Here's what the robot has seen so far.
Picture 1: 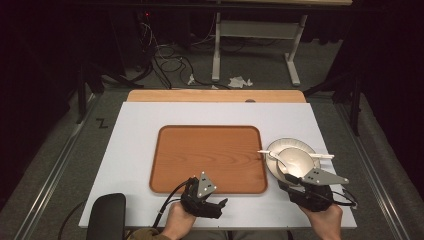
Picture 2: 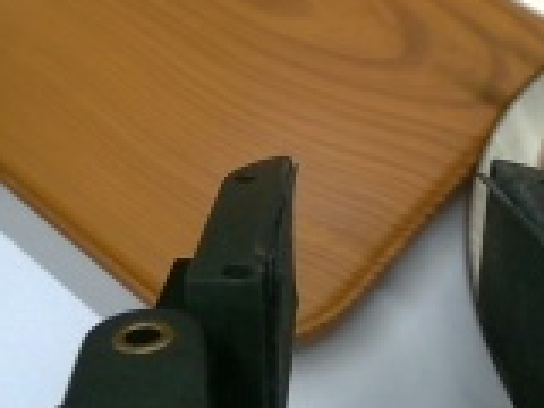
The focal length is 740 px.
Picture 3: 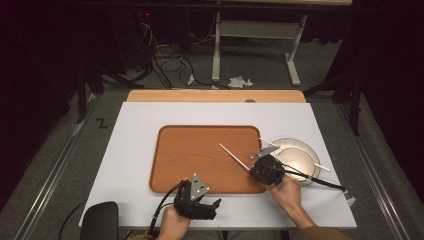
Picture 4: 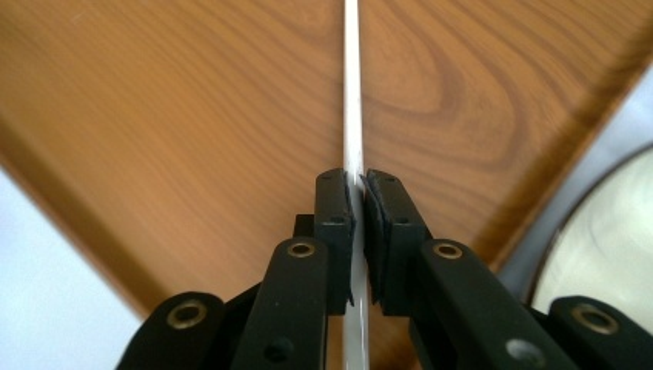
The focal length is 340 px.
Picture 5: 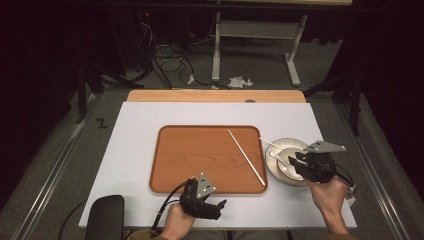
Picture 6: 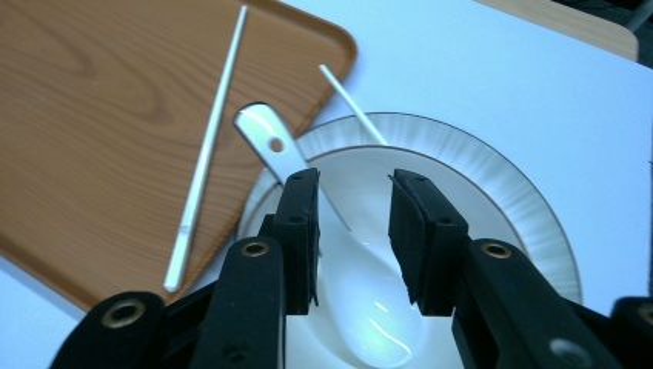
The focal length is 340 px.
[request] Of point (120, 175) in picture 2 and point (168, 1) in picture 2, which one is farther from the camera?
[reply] point (168, 1) in picture 2
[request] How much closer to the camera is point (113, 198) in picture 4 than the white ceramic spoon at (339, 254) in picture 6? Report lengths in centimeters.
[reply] 3.3 cm
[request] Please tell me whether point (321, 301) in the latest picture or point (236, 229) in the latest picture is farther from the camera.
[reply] point (236, 229) in the latest picture
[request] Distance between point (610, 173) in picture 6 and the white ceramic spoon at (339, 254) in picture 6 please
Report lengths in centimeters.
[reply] 23.2 cm
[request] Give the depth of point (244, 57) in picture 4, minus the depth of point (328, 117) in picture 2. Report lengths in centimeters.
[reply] -10.2 cm
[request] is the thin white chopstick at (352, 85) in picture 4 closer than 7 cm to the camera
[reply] nope
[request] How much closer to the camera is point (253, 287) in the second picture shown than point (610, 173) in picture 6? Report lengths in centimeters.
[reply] 17.4 cm
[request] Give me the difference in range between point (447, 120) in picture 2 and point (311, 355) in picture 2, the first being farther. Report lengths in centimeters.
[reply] 3.9 cm
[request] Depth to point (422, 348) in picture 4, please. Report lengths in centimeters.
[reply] 7.1 cm
